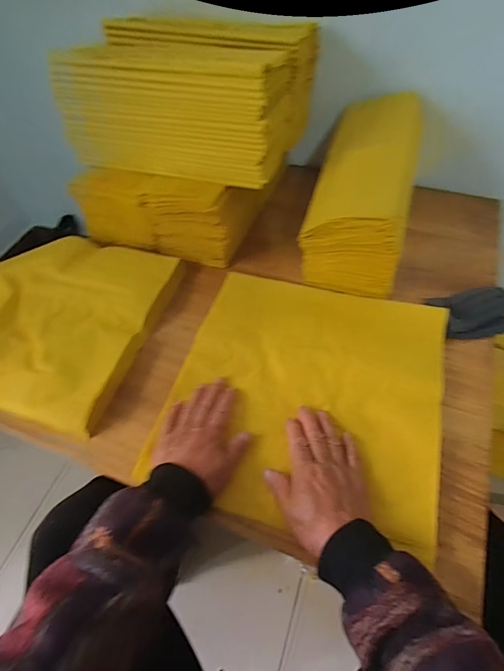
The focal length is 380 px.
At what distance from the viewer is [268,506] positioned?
15.64 inches

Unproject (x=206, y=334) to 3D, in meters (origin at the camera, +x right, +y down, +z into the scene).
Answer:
(-0.062, -0.002, 0.519)

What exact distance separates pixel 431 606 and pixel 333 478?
0.421 feet

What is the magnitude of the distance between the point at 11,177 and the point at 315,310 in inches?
45.11

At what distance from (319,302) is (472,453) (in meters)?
0.26

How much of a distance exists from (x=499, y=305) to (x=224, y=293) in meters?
0.38

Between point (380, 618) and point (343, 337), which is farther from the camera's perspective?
point (343, 337)

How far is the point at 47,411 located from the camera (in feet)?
1.49

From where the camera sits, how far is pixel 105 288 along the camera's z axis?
560 mm

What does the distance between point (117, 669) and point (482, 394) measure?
453mm

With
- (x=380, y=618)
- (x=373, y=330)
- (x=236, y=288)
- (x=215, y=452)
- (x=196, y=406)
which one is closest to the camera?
(x=380, y=618)

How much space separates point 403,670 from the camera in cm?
26.4

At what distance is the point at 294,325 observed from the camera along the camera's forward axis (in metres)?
0.53

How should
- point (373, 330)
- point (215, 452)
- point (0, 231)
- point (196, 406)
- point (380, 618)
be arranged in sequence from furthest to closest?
1. point (0, 231)
2. point (373, 330)
3. point (196, 406)
4. point (215, 452)
5. point (380, 618)

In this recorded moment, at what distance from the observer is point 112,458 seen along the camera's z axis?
1.460ft

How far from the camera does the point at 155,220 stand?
586 mm

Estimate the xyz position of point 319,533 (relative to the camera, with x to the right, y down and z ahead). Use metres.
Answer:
(0.061, 0.181, 0.347)

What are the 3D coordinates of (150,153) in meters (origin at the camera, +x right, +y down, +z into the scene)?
(-0.141, -0.253, 0.527)

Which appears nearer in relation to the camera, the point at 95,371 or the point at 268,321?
the point at 95,371

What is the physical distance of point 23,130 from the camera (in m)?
1.18

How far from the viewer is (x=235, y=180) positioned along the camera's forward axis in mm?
526

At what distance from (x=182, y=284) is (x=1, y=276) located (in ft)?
0.92

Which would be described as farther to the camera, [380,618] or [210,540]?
[210,540]
